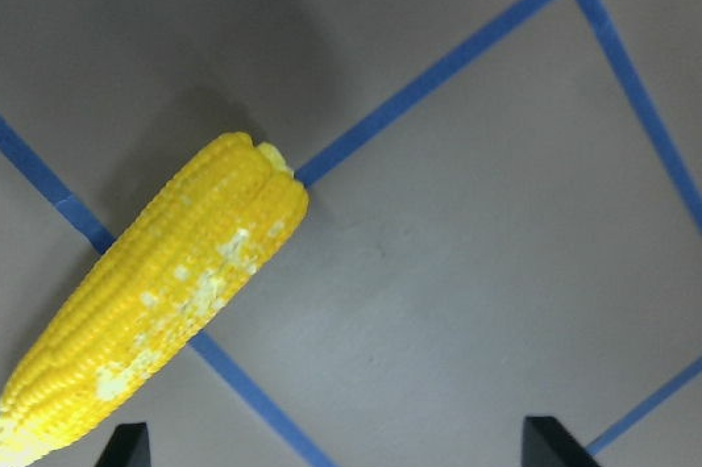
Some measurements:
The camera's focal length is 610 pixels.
**Question:** Does the corn at (x=156, y=324) lie left or right of the jaws? Return JSON.
**Answer:** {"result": "left"}

**Question:** From the gripper's perspective, how far above or below its aim is the corn at (x=156, y=324)? Give it in cm. Return JSON. Use signs: + is up.
**Answer:** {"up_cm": 0.7}

**Question:** If the hand keeps moving straight where it points, how far until the fingertips are level with the corn at (x=156, y=324)? Give it in cm. Return JSON.
**Answer:** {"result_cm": 7.5}

